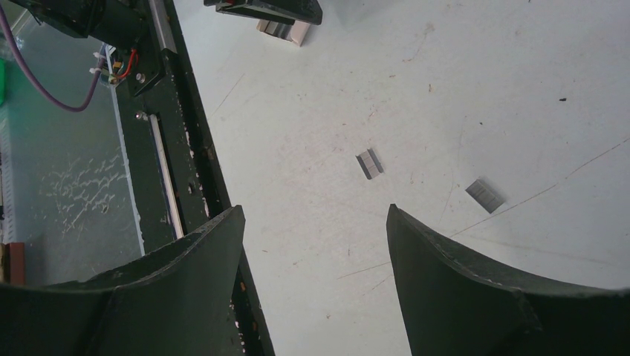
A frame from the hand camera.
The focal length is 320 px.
Seen from the camera, the spot at pixel (276, 33) lies at a depth of 359 mm.
Measured point to point, the spot at pixel (297, 98) and the spot at pixel (501, 27) are 196 mm apart.
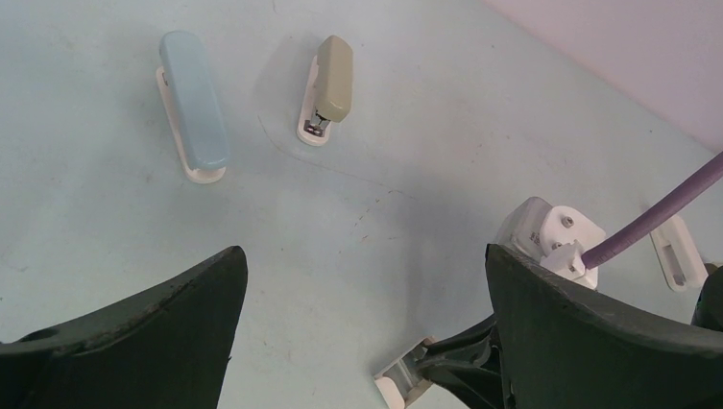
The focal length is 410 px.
Seen from the camera, the spot at pixel (107, 98) lies at a depth of 311 mm.
Measured point to point, the spot at pixel (481, 361) and the spot at pixel (107, 98) are 321 mm apart.
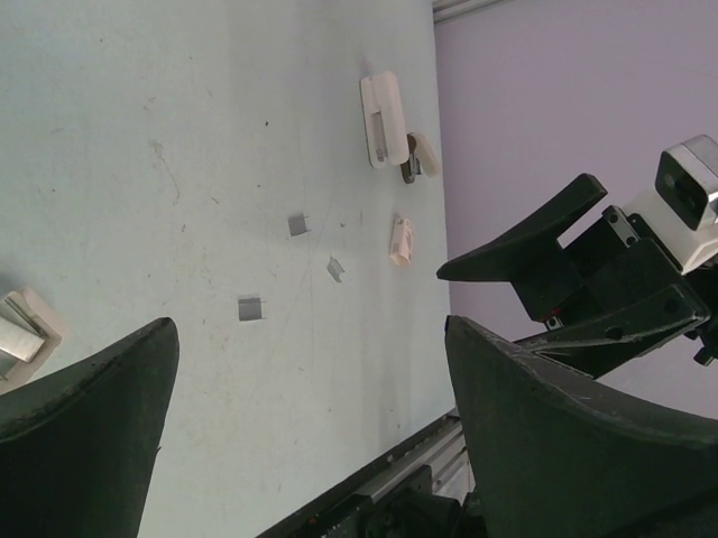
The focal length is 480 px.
Seen from the camera, the spot at pixel (312, 436) lies at a depth of 423 mm.
Measured point to point, the spot at pixel (138, 132) and the spot at pixel (350, 20) are 359 mm apart.
